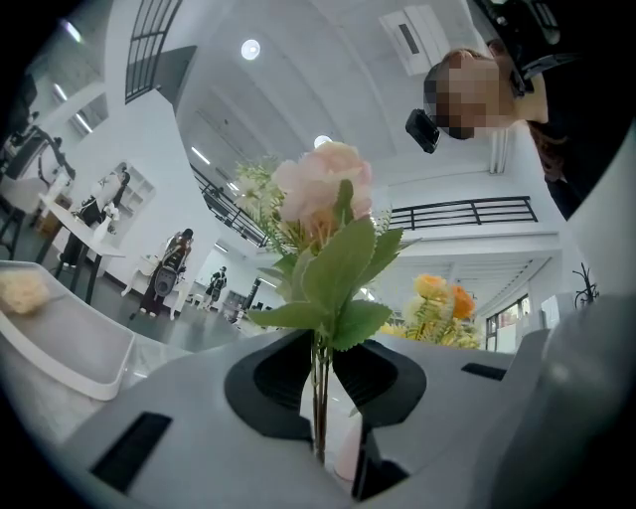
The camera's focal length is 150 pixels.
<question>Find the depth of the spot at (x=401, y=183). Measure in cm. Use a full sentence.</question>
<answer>The spot at (x=401, y=183) has a depth from the camera of 348.5 centimetres.</answer>
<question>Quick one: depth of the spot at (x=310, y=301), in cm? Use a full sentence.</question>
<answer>The camera is separated from the spot at (x=310, y=301) by 8.5 centimetres.</answer>
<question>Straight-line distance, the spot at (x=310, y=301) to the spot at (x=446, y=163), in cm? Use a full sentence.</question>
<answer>The actual distance between the spot at (x=310, y=301) and the spot at (x=446, y=163) is close to 474.7 centimetres.</answer>
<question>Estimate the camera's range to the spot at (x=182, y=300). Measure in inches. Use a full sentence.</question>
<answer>The spot at (x=182, y=300) sits 83.9 inches from the camera.</answer>
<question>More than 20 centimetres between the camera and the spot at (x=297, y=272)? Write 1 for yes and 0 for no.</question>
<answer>0</answer>
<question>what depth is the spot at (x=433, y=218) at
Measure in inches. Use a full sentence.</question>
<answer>In camera coordinates, the spot at (x=433, y=218) has a depth of 96.6 inches.</answer>
